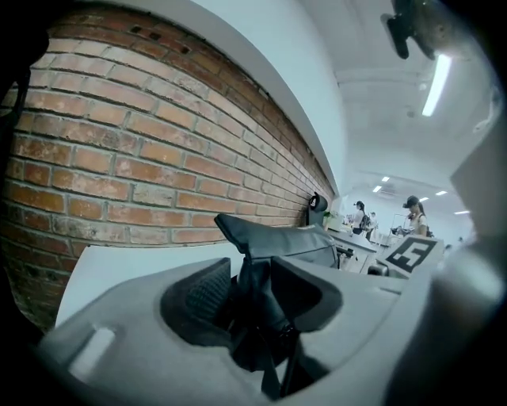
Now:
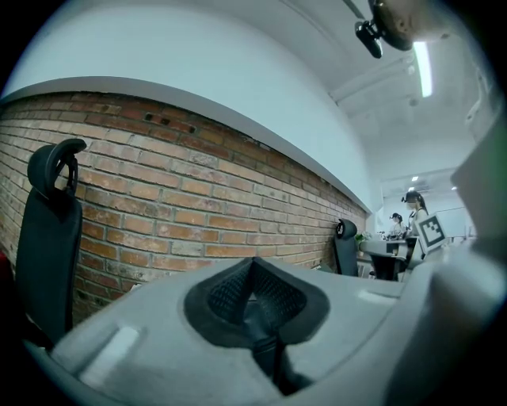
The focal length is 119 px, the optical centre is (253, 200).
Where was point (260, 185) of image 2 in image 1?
[251, 133]
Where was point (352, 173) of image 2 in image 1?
[335, 153]
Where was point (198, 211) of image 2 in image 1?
[173, 146]
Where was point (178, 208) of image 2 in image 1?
[147, 139]
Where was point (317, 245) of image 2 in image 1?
[291, 212]
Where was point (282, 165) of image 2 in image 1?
[276, 120]
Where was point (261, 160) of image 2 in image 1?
[256, 106]
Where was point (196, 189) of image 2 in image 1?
[174, 117]
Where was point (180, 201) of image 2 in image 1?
[151, 129]
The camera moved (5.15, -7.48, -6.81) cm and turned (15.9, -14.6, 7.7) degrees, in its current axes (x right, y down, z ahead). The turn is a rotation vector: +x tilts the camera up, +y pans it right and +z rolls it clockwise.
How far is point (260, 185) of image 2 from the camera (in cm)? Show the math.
In image 1: (251, 133)
Lens distortion: too large to triangulate
Estimated depth ≈ 57.2 cm
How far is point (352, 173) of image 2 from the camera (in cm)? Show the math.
In image 1: (335, 153)
Lens distortion: too large to triangulate
Estimated depth ≈ 104.4 cm
